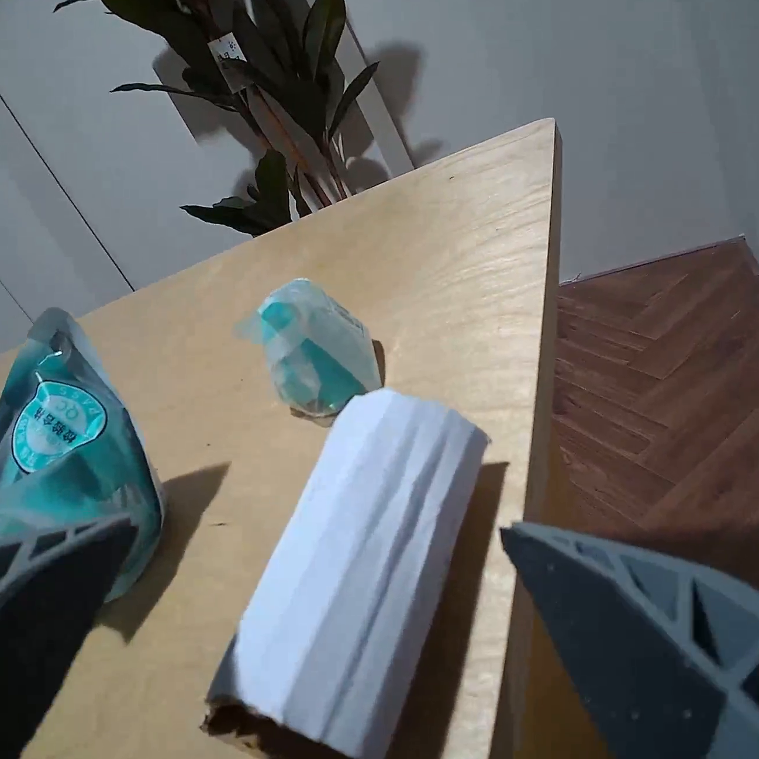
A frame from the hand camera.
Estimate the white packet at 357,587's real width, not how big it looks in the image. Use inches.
approx. 1.6 in
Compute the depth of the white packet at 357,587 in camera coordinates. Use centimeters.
approx. 12.6 cm
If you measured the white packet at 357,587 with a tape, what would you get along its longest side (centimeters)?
approx. 8.8 cm
